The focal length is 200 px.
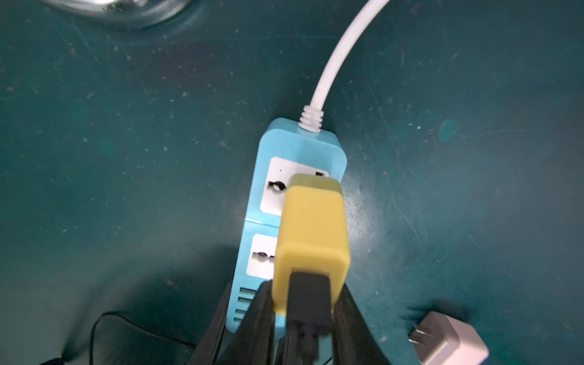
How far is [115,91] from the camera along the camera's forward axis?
13.7cm

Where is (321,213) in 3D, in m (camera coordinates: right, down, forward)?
(0.010, 0.013, 0.085)

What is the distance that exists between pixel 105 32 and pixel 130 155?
7.3 cm

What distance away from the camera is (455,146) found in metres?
0.144

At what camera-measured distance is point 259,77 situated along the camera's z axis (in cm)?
13.2

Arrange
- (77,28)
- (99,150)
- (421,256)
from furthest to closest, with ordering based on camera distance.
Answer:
(421,256) > (99,150) > (77,28)

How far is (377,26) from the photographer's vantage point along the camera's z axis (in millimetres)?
121

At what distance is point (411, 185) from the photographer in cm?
15.4

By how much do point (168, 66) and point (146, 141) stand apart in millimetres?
52

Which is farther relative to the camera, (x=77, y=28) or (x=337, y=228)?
(x=77, y=28)

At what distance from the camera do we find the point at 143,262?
184mm

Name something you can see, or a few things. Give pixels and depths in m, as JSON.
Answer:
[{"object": "yellow plug", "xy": [313, 227], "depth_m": 0.079}]

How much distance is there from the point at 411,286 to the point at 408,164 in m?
0.111

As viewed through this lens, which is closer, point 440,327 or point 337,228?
point 337,228

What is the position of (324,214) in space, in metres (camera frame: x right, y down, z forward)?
(0.011, 0.014, 0.084)

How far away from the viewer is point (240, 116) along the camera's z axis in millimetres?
140

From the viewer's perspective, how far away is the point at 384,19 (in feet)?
0.393

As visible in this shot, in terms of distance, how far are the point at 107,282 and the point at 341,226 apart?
0.237m
